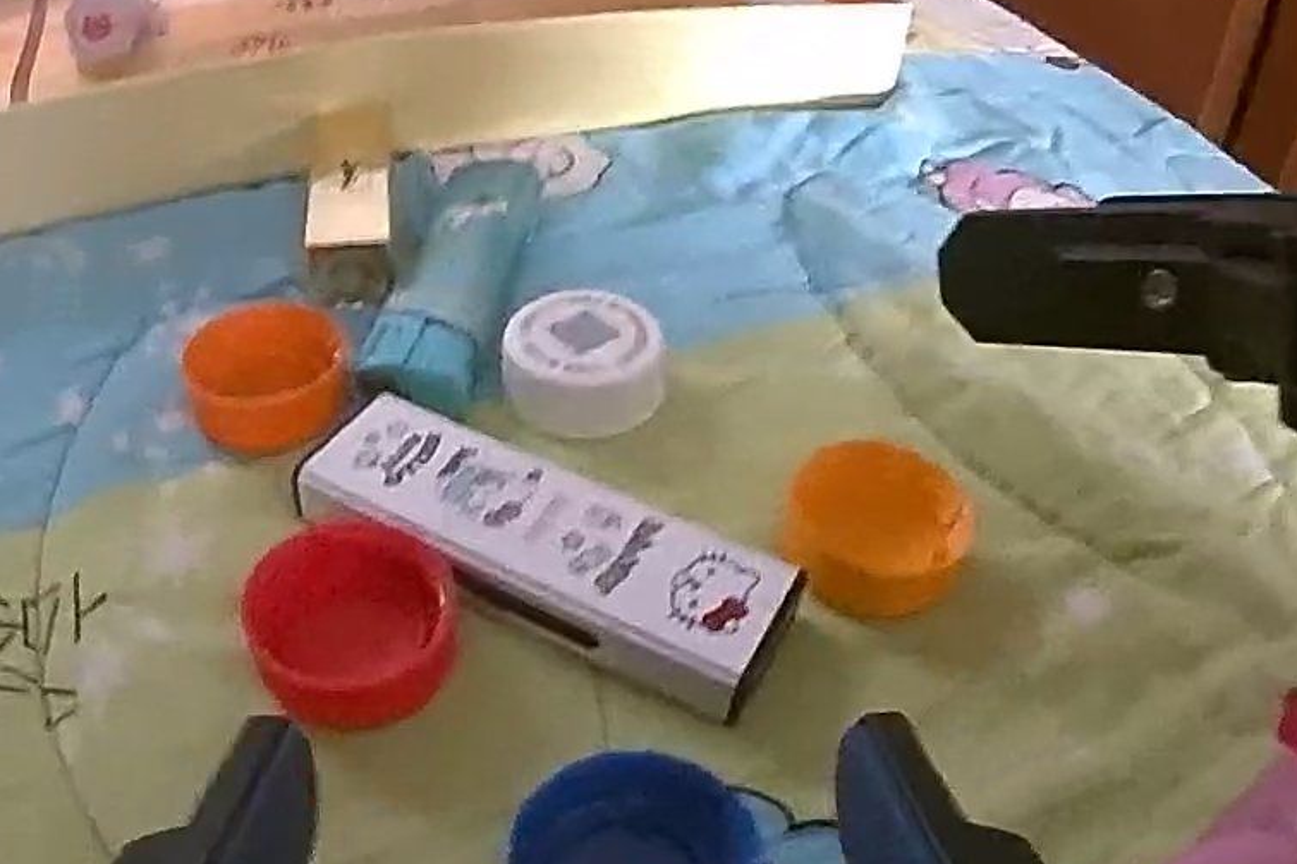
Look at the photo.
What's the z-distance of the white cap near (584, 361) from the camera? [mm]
183
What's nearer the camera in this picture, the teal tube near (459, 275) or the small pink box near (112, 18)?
teal tube
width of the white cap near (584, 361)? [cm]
2.8
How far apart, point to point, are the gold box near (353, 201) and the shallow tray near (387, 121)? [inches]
1.6
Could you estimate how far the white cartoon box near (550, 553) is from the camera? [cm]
15.3
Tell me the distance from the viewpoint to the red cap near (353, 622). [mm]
149
